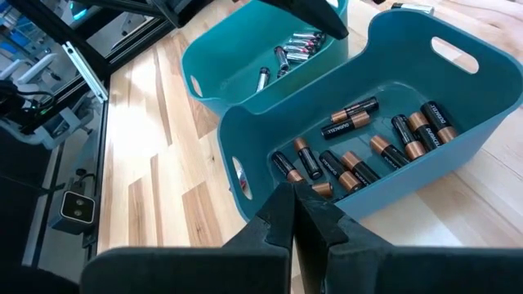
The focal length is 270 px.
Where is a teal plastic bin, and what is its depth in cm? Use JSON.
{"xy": [398, 72], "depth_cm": 27.1}
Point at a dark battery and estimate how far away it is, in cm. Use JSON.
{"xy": [395, 158], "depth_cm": 23.1}
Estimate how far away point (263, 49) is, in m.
0.41
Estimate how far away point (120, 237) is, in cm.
34.7
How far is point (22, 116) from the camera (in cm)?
68.5
